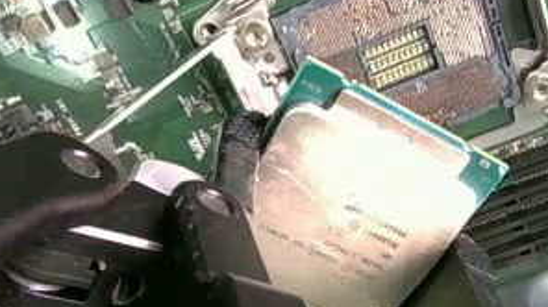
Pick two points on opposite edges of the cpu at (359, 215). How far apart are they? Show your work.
True size ≈ 4.2 cm
Edge pixels: (258, 160), (438, 259)
Size in the image = √((438 - 258)² + (259 - 160)²) = 205 px
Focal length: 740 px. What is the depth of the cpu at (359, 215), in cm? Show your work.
Distance from the camera = focal length × true size / size in the image = 740 × 4.2 / 205 = 15.2 cm
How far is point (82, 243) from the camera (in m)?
0.109
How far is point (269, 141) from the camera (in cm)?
14.4
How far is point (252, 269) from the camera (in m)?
0.107
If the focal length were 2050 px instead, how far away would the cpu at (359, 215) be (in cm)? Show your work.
Distance from the camera = focal length × true size / size in the image = 2050 × 4.2 / 205 = 42.0 cm
